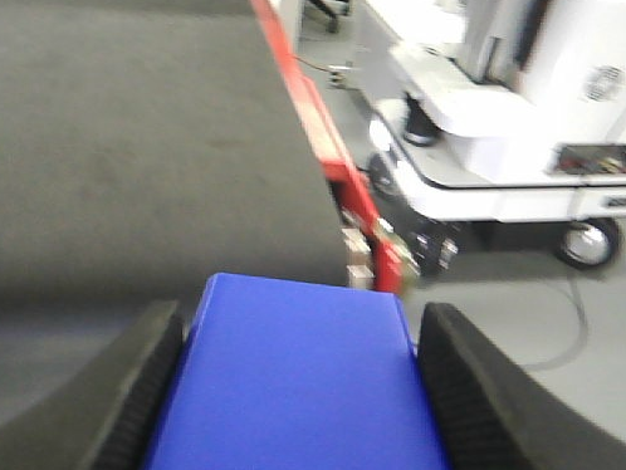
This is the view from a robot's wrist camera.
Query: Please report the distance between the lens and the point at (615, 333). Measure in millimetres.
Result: Roughly 1581 mm.
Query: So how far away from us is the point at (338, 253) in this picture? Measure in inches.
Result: Its depth is about 20.5 in.
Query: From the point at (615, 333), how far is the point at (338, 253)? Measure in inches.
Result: 51.2 in or so.
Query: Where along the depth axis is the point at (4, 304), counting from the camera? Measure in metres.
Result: Somewhere near 0.486 m.
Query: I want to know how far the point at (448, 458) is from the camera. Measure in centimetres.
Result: I'd estimate 7.6 cm.
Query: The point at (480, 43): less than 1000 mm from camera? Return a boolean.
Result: false
